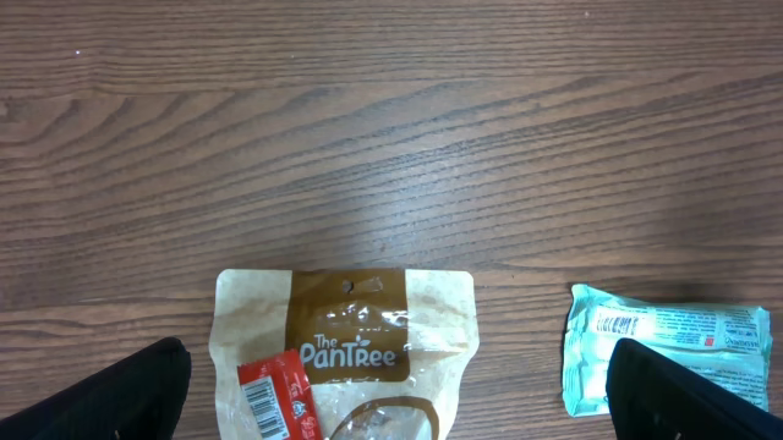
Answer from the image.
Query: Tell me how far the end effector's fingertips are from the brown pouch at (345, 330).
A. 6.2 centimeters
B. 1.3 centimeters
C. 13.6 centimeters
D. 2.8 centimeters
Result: C
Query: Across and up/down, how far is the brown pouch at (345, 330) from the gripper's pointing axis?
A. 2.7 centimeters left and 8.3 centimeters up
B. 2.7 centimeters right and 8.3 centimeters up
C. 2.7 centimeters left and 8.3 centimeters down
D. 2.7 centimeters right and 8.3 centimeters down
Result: C
